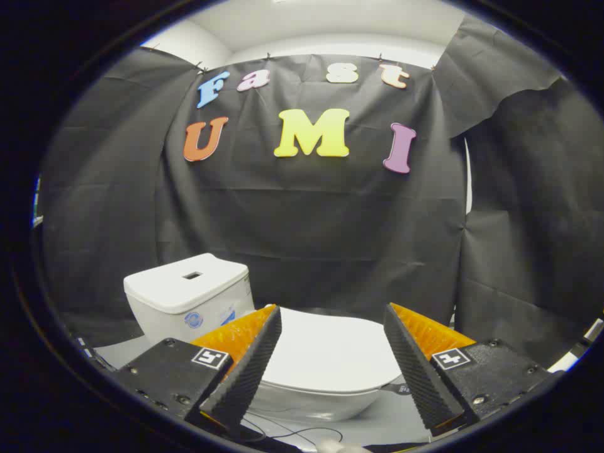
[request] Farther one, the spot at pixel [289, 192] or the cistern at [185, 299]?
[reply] Farther: the spot at pixel [289, 192]
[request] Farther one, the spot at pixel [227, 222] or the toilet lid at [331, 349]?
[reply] Farther: the spot at pixel [227, 222]
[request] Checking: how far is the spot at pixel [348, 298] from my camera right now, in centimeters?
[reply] Depth: 110.7 centimeters.
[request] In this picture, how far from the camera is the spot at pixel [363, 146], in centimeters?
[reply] About 92.1 centimeters.
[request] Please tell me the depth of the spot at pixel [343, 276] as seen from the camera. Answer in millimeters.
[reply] 1088 millimeters.
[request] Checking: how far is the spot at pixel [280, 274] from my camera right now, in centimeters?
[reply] Looks like 114.0 centimeters.
